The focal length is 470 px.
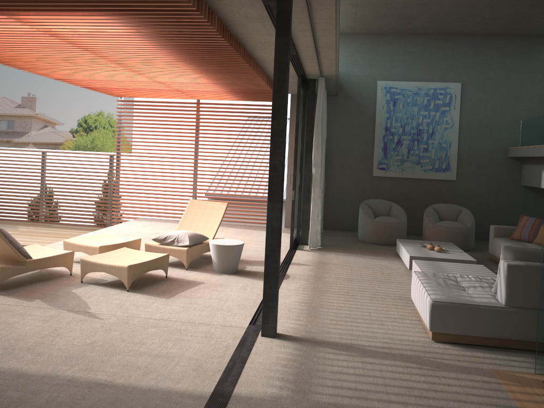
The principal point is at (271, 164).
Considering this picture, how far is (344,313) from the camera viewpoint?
4722 millimetres

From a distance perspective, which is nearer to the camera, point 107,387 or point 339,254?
point 107,387

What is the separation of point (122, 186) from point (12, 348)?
14.2 meters

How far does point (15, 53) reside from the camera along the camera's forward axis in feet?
20.9

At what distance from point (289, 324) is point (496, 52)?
8046 mm

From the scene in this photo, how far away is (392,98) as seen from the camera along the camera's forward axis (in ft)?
33.0

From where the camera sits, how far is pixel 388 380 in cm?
332

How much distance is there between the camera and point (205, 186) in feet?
35.2

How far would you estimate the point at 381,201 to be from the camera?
30.8 feet

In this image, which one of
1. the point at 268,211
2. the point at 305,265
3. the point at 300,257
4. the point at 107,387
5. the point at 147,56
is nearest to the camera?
the point at 107,387

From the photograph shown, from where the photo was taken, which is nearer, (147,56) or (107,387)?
(107,387)

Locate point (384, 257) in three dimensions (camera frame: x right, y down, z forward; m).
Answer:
(1.82, 1.50, 7.61)

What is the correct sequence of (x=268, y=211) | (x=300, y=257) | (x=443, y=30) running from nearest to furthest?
(x=268, y=211)
(x=300, y=257)
(x=443, y=30)

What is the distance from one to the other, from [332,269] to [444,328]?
2.68m

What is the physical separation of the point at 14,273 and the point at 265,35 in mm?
3825

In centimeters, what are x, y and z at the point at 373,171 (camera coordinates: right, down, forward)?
(219, 16, 1012)

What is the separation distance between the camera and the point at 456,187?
9.92m

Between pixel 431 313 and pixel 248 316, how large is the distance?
1694 mm

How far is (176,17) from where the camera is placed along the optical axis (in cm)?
431

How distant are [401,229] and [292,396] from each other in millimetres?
6173

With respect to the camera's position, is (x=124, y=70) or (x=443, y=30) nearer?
(x=124, y=70)

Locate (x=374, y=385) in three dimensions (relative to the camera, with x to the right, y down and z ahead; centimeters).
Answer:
(70, 152, 324)

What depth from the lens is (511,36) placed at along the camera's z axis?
9.74 m
